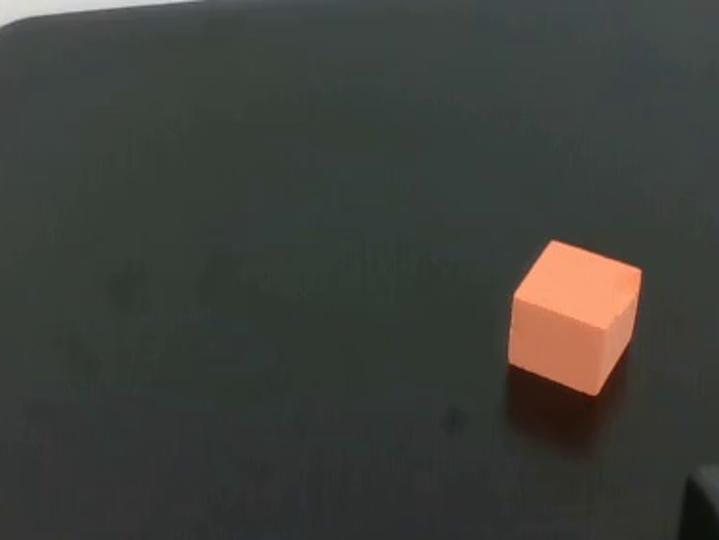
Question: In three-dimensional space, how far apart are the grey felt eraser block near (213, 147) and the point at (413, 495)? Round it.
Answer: I can't tell, because I don't see any grey felt eraser block.

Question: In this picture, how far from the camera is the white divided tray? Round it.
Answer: This image doesn't seem to have a white divided tray in it.

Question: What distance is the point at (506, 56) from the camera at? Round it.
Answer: 63cm

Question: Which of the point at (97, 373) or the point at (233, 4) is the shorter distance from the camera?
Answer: the point at (97, 373)

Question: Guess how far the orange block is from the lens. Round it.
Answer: 42cm

